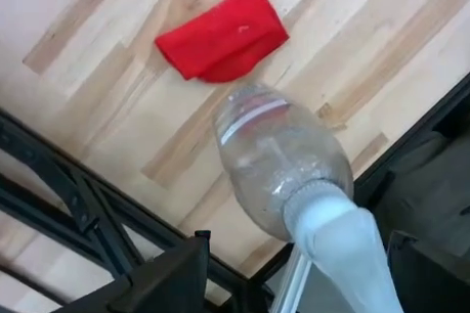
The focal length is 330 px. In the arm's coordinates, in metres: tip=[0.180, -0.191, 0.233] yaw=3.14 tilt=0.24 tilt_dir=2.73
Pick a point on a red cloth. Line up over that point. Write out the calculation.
Red cloth: pixel (222, 39)
Going straight down, the gripper lands at: (256, 158)
Gap right in the image ~ -0.003 m
Gap up in the image ~ 0.058 m
Image right, in the arm's axes = (cos(yaw), sin(yaw)) = (cos(3.14), sin(3.14)) = (-1.000, 0.002)
Image up, in the arm's axes = (-sin(yaw), cos(yaw)) = (-0.002, -1.000)
Move = gap right * image right + gap up * image up = -0.003 * (-1.000, 0.002) + 0.058 * (-0.002, -1.000) = (0.003, -0.058) m
New position = tip + move = (0.180, -0.191) + (0.003, -0.058) = (0.183, -0.249) m
Length of the move = sqrt(0.003**2 + (-0.058)**2) = 0.058 m
Lined up already (within 0.02 m)? 0.058 >= 0.02, so no
